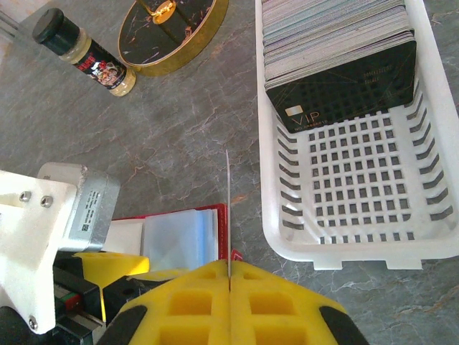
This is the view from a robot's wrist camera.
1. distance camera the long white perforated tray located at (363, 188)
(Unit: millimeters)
~188 millimeters
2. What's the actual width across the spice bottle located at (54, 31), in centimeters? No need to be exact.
~3 centimeters
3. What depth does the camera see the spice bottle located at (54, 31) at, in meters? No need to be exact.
~0.27 meters
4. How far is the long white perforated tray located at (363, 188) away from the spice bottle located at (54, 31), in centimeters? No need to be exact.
~31 centimeters
